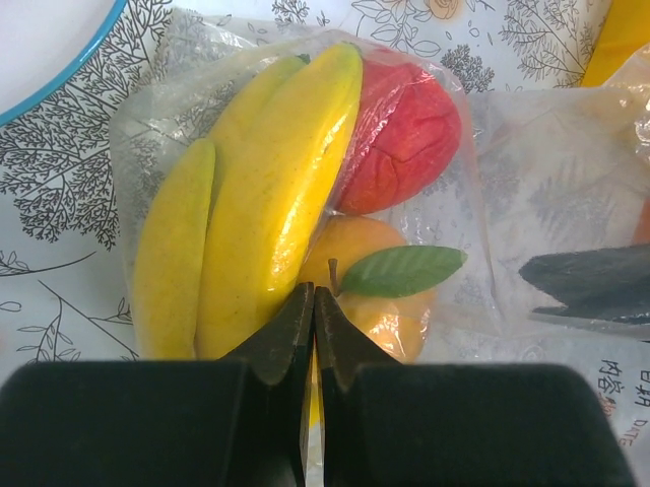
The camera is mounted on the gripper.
The image puts the red fruit @ x=401, y=137 at a depth of 0.15 m.
In this image, the depth of the spot at x=242, y=15 is roughly 0.17 m.
With the spot at x=219, y=298 set to zero depth, the spot at x=572, y=25 sits at 0.15 m.
